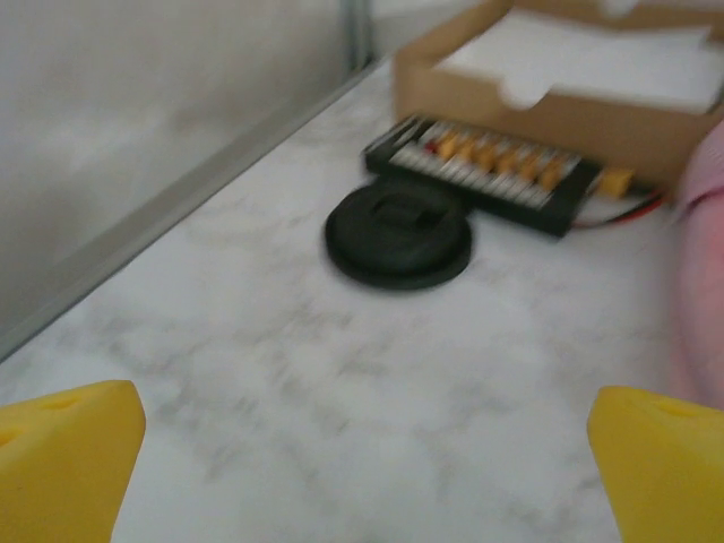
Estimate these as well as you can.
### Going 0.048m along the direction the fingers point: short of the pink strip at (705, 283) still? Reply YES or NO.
YES

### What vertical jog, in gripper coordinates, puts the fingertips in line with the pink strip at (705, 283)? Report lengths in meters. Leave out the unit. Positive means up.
-0.022

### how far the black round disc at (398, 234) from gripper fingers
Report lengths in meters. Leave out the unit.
0.162

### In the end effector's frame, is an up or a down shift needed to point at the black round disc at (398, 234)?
down

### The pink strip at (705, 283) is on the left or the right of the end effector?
right

